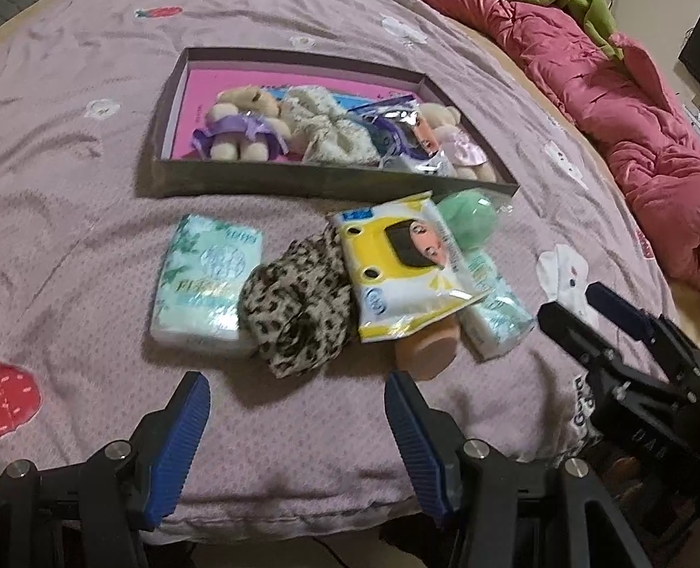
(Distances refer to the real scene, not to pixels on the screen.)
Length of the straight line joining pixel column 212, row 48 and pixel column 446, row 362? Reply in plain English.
A string stretched from pixel column 212, row 48 to pixel column 446, row 362 would measure 15.2 inches.
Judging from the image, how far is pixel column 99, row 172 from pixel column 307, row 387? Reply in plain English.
Pixel column 307, row 387 lies at a distance from pixel column 99, row 172 of about 8.6 inches.
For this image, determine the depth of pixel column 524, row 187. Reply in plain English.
Judging by eye, pixel column 524, row 187 is 14.9 inches from the camera.
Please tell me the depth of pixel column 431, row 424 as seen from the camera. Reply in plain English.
Judging by eye, pixel column 431, row 424 is 3.6 inches from the camera.
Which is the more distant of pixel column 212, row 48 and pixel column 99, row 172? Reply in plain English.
Depth comparison of pixel column 212, row 48 and pixel column 99, row 172: the farther is pixel column 212, row 48.
